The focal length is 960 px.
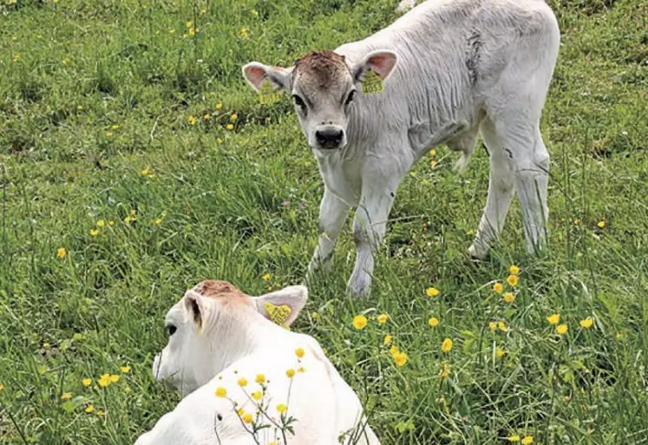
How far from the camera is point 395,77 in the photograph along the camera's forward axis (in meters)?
5.38

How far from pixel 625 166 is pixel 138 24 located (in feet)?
17.2

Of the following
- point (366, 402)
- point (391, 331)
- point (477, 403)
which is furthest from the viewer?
point (391, 331)

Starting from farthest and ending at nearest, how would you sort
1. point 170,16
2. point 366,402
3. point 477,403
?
point 170,16
point 477,403
point 366,402

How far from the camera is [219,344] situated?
11.5 ft

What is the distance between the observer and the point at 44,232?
5.95 meters

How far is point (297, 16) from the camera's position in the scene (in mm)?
9469

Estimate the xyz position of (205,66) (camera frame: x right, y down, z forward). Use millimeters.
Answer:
(-1046, -1375, 8492)

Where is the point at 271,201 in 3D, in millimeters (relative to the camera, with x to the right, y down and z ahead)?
(-328, -131, 6086)

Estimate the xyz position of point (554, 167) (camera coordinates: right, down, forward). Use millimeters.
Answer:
(1475, -349, 6164)

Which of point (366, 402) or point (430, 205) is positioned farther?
point (430, 205)

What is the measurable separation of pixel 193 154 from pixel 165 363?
11.5 ft

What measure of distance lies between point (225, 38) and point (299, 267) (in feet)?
13.1

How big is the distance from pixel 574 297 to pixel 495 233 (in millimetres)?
864

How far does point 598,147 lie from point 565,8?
2.85 m

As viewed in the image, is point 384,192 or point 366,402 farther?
point 384,192

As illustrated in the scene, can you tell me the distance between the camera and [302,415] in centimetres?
294

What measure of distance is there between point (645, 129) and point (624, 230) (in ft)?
7.25

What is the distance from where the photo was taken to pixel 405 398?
369cm

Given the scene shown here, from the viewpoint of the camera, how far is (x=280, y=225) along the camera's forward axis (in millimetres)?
5891

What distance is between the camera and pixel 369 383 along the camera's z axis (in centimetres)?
392

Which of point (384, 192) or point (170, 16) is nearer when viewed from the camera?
point (384, 192)

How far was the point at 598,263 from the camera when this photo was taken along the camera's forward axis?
4.39 meters
